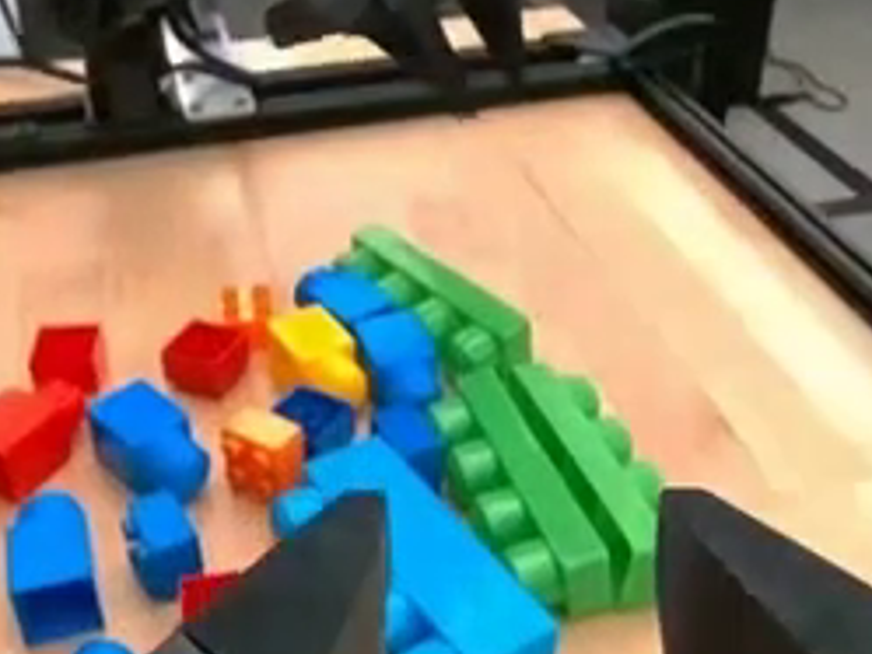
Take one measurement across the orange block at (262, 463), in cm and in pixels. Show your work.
Physical size ≈ 3.8 cm
Opposite edges: (262, 410), (262, 498)
Size in pixels = 498 - 410 = 88 px
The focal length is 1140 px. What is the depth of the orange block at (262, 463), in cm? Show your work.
Depth = focal length * physical size / size in pixels = 1140 * 3.8 / 88 = 49.2 cm
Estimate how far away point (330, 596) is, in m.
0.08
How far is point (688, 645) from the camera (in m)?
0.09
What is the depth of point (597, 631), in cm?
44.4
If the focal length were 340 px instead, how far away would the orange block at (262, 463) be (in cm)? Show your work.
Depth = focal length * physical size / size in pixels = 340 * 3.8 / 88 = 14.7 cm
